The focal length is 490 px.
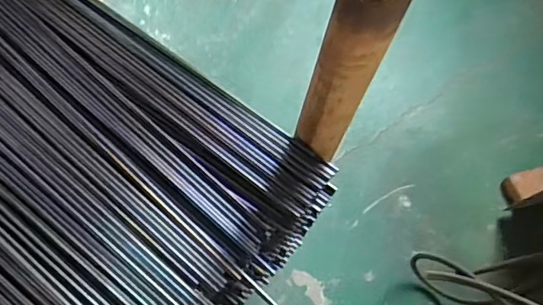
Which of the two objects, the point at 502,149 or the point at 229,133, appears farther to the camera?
the point at 502,149

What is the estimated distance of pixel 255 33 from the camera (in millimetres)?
1933

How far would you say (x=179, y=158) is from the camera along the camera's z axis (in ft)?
2.88

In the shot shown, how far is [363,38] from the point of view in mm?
623

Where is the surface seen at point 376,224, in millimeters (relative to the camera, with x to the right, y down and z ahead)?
(330, 231, 1557)

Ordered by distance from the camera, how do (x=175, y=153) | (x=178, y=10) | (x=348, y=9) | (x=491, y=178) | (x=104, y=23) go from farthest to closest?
1. (x=178, y=10)
2. (x=491, y=178)
3. (x=104, y=23)
4. (x=175, y=153)
5. (x=348, y=9)

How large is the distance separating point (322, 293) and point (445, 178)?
0.62 m

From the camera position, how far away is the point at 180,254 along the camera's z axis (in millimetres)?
797

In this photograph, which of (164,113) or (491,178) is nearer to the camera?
(164,113)

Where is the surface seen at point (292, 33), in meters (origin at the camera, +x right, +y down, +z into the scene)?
(0.078, -0.458, 1.938)

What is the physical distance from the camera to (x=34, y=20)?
0.98 meters

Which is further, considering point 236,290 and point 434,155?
point 434,155

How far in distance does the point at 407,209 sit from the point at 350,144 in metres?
0.29

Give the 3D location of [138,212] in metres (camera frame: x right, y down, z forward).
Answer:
(-0.232, 0.105, 0.832)

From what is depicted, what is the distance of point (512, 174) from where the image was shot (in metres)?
1.73

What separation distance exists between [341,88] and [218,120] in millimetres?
287

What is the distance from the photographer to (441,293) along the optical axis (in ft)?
4.76

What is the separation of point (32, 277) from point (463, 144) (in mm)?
1476

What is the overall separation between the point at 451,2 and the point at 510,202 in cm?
93.4

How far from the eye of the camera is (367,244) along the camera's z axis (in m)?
1.52

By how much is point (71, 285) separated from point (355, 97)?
1.765ft

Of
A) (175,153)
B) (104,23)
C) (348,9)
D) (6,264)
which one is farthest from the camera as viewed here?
(104,23)

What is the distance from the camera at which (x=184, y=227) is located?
2.684ft
